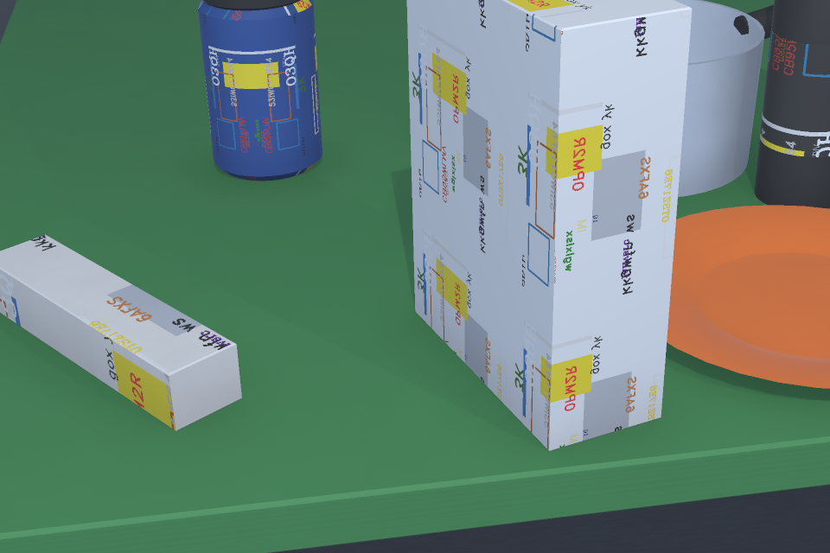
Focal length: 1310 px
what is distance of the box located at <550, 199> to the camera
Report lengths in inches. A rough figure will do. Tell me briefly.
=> Around 23in.
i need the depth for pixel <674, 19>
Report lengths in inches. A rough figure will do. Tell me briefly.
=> Looks like 22in.
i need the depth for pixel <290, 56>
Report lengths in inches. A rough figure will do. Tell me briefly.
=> Close to 35in.
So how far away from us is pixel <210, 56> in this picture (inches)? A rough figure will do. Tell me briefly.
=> About 36in.
